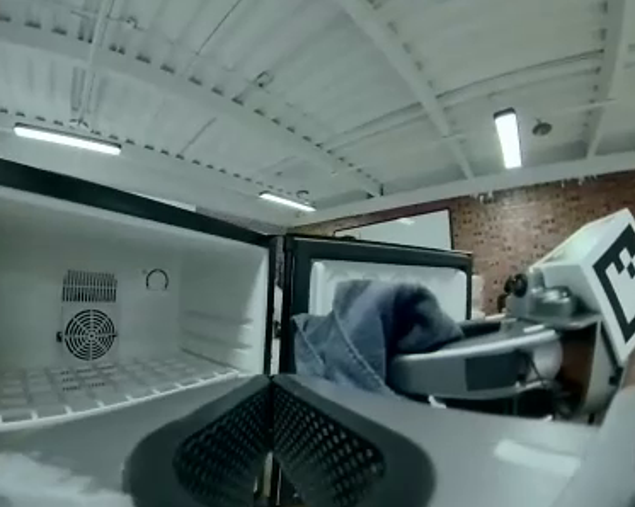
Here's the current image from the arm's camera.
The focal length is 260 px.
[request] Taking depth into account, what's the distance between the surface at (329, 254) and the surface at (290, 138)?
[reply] About 282 centimetres.
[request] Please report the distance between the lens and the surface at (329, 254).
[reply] About 38 centimetres.
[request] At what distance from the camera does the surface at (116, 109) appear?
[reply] About 200 centimetres.
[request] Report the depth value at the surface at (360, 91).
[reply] About 220 centimetres.
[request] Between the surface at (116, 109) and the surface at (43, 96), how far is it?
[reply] About 86 centimetres.
